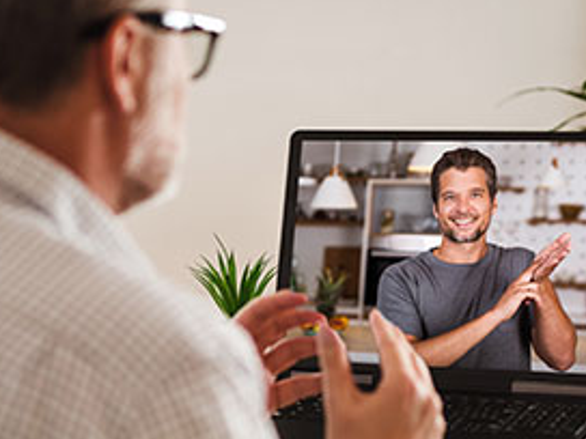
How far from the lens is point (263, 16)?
2962 millimetres

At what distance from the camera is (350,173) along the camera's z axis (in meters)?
1.60

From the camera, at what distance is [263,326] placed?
143 centimetres

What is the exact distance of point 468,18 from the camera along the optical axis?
2837 millimetres

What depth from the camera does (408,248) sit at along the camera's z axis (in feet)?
5.08

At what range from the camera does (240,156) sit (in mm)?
3016

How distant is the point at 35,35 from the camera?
0.90m

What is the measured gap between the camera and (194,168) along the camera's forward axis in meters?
3.02

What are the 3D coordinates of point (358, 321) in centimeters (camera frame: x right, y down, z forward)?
(7, 12, 157)

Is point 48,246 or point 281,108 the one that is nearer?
point 48,246

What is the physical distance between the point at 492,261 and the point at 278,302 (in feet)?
0.81

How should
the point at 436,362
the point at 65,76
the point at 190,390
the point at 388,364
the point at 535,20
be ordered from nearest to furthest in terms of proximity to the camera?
1. the point at 190,390
2. the point at 65,76
3. the point at 388,364
4. the point at 436,362
5. the point at 535,20

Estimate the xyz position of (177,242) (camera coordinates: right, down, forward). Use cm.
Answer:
(-26, 5, 306)

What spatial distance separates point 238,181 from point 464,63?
21.8 inches

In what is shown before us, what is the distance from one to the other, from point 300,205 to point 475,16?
1336 mm

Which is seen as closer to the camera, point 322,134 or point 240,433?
point 240,433

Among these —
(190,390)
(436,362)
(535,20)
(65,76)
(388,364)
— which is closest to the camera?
(190,390)

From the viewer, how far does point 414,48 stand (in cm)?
288

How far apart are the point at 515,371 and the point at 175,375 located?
78 centimetres

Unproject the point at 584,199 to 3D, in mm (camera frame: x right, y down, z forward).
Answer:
(319, -22, 1512)

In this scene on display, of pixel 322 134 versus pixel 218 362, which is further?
pixel 322 134

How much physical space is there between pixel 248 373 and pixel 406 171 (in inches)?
31.1

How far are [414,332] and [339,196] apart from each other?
0.59 feet
